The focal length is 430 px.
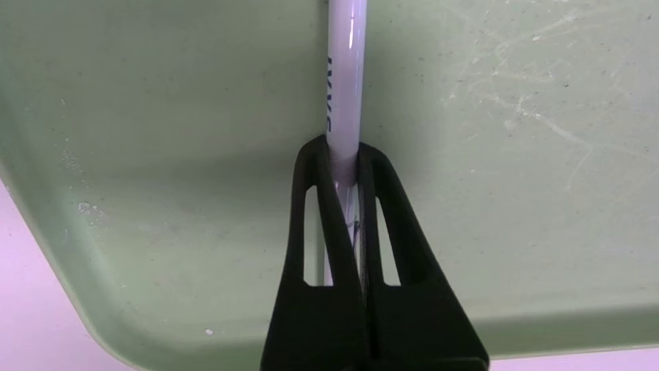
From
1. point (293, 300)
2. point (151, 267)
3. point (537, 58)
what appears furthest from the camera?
point (151, 267)

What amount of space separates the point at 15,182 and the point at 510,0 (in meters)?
0.145

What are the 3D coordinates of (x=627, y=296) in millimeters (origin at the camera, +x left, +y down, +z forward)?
(-108, 40, 161)

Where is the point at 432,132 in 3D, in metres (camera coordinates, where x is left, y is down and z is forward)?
(-0.029, -0.015, 0.124)

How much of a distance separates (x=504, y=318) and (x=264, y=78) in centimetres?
12.5

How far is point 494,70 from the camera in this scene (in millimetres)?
115

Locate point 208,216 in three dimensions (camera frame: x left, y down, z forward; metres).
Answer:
(0.039, 0.010, 0.136)

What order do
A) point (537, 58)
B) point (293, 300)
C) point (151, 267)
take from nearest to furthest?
1. point (293, 300)
2. point (537, 58)
3. point (151, 267)

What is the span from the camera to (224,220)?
13.7 cm

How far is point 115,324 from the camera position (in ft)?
0.510

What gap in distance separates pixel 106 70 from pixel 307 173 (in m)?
0.062

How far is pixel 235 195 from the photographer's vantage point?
5.19 inches

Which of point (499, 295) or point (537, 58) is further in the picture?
point (499, 295)

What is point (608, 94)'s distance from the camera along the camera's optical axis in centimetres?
12.0

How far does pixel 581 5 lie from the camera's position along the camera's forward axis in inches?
4.22

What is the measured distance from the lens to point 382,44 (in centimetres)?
11.0

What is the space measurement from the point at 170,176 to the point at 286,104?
0.139 feet

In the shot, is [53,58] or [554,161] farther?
[554,161]

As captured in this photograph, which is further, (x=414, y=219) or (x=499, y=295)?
(x=499, y=295)

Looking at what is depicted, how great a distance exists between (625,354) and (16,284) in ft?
0.781

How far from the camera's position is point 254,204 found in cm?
13.4

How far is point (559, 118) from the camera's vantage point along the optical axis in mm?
123
